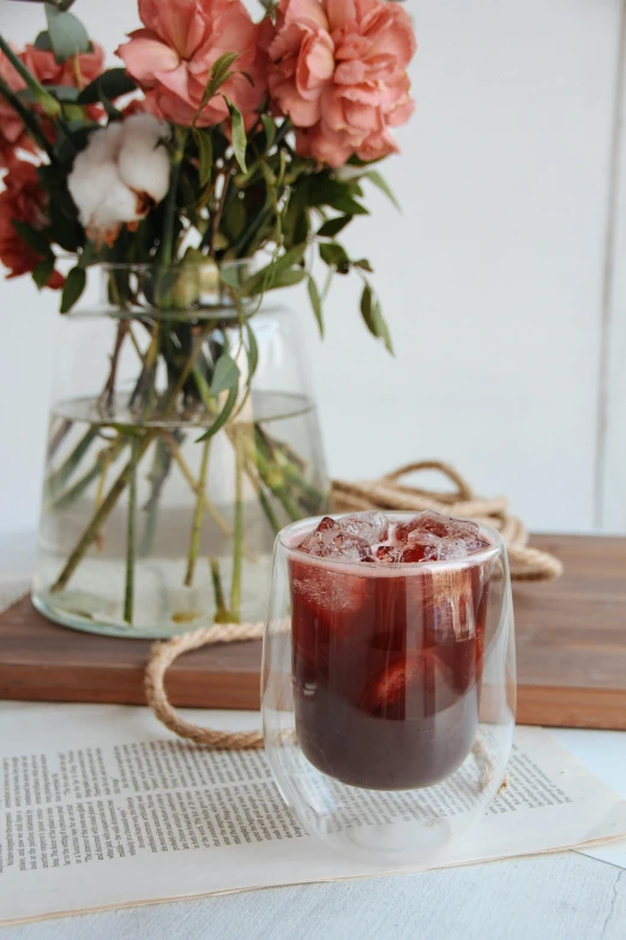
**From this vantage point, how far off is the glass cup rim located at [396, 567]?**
49.9 cm

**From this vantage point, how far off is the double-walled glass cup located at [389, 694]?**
51.3 cm

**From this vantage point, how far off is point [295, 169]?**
63.5 cm

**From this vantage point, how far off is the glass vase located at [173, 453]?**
66.7 cm

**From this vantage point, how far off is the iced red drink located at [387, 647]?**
50.8 cm

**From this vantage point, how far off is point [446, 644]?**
51.4 cm

